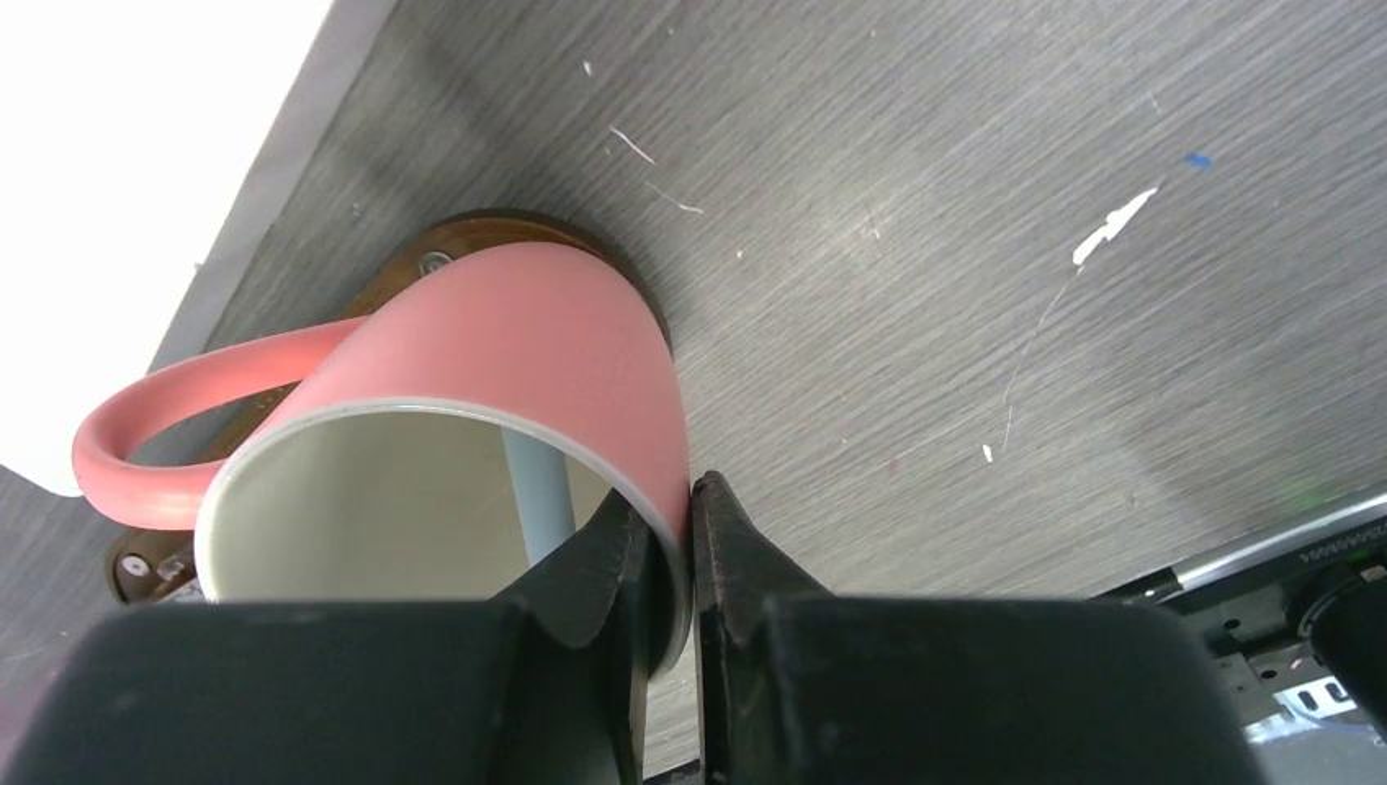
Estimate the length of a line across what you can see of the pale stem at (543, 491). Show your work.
Physical size: about 1.2 cm
Edges: (515, 497), (568, 486)
Size in pixels = sqrt((568 - 515)^2 + (497 - 486)^2) = 54 px
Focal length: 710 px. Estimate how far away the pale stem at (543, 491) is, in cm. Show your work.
Depth = focal length * physical size / size in pixels = 710 * 1.2 / 54 = 15.8 cm
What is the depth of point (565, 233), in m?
0.22
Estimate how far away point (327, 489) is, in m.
0.14
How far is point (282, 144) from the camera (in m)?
0.20
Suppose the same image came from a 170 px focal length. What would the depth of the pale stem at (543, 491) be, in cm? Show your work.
Depth = focal length * physical size / size in pixels = 170 * 1.2 / 54 = 3.8 cm
